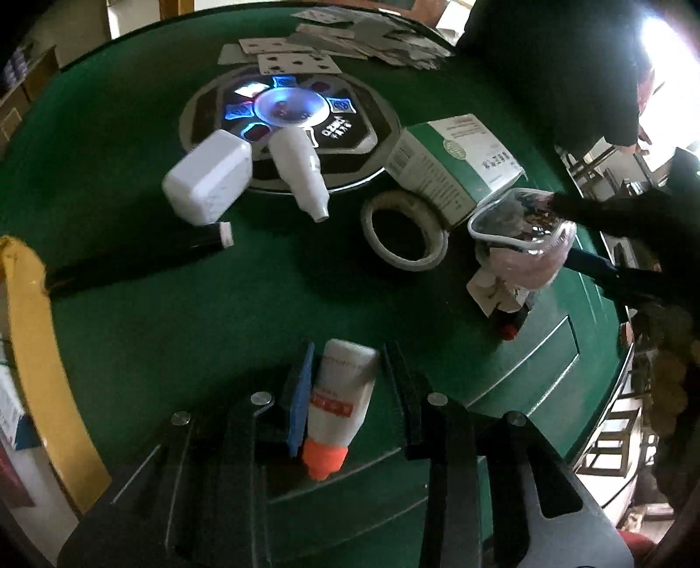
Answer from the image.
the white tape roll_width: 0.06 meters
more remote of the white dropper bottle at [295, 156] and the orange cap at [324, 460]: the white dropper bottle
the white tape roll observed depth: 0.17 meters
